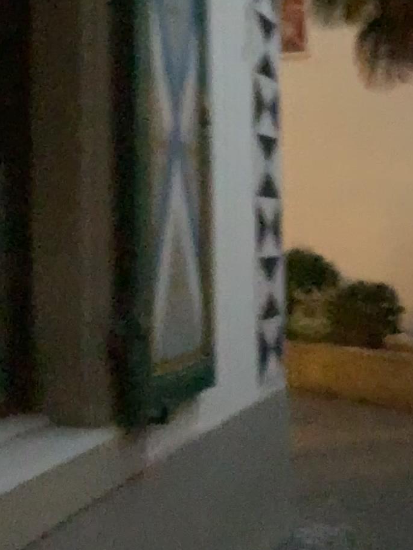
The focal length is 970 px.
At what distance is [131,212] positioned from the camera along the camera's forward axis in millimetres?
2709

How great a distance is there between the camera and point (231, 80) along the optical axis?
3.64m

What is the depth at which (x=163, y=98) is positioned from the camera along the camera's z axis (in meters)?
2.86

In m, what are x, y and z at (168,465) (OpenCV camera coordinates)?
(-0.11, 0.57, 3.00)

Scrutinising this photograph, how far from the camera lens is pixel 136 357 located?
8.98 ft

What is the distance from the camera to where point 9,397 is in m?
2.60

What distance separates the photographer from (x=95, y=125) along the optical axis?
2.60 meters

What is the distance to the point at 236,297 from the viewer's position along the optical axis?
3733 mm

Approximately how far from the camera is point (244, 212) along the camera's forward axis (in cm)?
387

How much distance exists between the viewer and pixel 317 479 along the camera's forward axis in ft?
16.6
